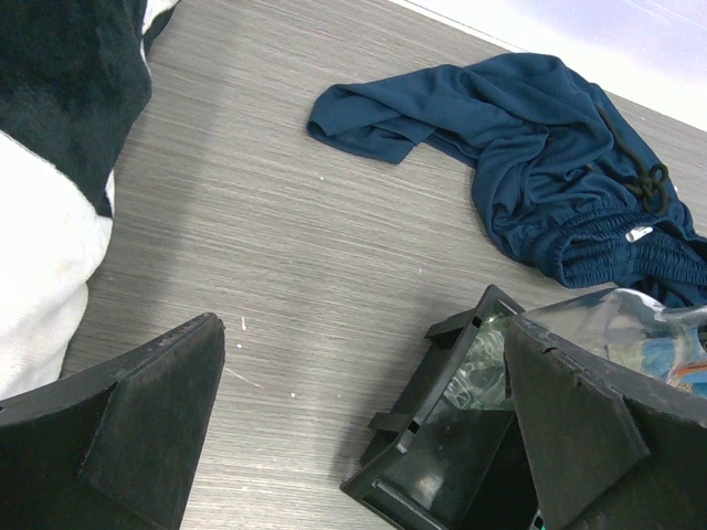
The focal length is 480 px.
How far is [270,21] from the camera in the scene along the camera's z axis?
45.5 centimetres

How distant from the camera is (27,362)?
0.733ft

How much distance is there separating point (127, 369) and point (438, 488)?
34.3cm

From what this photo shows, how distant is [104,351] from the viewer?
34.0 cm

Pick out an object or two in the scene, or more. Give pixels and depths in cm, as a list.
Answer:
- grey wood-grain counter (289,254): 40.0 cm

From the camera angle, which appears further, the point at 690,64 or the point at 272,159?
the point at 690,64

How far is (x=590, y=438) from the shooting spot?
8.7cm

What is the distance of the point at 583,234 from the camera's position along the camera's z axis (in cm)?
42.5

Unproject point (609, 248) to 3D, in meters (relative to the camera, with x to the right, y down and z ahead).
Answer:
(0.252, -0.016, 0.459)

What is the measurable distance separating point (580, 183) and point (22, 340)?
460 mm

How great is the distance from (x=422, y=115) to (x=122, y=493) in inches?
16.23

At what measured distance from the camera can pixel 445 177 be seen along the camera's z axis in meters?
0.467

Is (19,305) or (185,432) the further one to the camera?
(19,305)

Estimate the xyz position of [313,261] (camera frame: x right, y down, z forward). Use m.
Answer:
(-0.034, -0.003, 0.404)

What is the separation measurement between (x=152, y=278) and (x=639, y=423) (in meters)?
0.350

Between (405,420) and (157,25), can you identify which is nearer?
(405,420)

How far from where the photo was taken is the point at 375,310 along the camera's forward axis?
40.8 cm

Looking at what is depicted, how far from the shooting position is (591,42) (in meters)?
0.543
